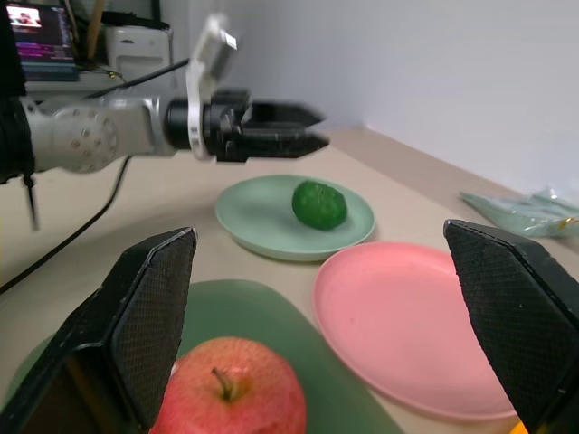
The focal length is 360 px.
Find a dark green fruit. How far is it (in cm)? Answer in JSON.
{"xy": [318, 203], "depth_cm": 41.8}
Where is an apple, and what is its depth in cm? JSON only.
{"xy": [232, 386], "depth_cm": 17.3}
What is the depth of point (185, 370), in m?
0.179
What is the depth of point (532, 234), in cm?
48.6
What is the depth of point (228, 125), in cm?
31.1
